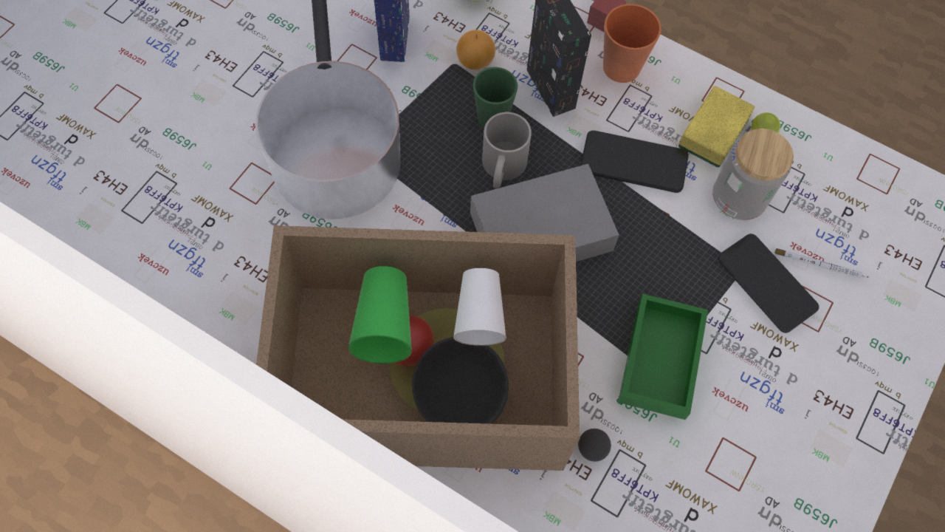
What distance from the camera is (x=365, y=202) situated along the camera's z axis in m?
1.364

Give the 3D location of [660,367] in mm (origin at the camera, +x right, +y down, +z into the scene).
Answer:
(258, 140, 1294)

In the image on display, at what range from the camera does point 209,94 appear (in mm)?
1466

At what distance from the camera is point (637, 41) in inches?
58.40

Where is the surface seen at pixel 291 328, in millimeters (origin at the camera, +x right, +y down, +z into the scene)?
(-242, 84, 1260)

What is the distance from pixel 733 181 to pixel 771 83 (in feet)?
4.391

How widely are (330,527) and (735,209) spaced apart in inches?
28.99

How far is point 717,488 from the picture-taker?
48.42 inches

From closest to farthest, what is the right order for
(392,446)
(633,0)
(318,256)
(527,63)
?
(392,446) < (318,256) < (527,63) < (633,0)

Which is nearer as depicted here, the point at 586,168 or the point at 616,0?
the point at 586,168

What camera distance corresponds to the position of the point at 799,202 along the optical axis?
1.411 metres

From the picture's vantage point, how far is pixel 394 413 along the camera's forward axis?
125.8cm

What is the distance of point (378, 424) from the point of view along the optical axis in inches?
42.57

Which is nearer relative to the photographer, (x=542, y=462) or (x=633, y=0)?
(x=542, y=462)

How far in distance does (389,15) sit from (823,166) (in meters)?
0.697

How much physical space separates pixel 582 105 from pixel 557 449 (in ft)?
1.928

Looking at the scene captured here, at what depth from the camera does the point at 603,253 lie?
1367 mm
